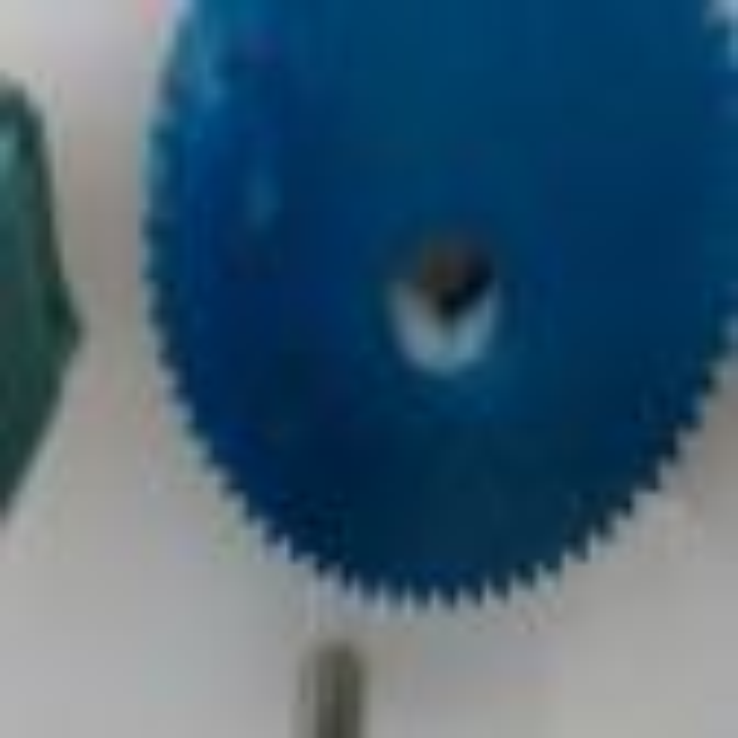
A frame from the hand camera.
(1) Tell me the distance between the camera and the spot at pixel (153,549). Give it in cm.
Solution: 35.7
(2) From where this photo was taken, how far away is the spot at pixel (57,92)? Give it in cm.
Solution: 28.6
(3) What's the 3D distance the spot at pixel (136,610) to the spot at pixel (153,549)? Give it in cm.
Solution: 4.7
(4) How far from the camera would you say the spot at pixel (74,505) is? Give it in cm.
Solution: 34.8
(5) How far back from the lens is the spot at pixel (136,197)? Give it in cm.
Solution: 30.1
(6) Which is closer to the camera if you compare the spot at pixel (136,74) and the spot at pixel (48,487)?
Solution: spot at pixel (136,74)
(7) Estimate the real-world distance between the spot at pixel (74,505) and the spot at pixel (136,197). Give it in cm.
Solution: 17.2
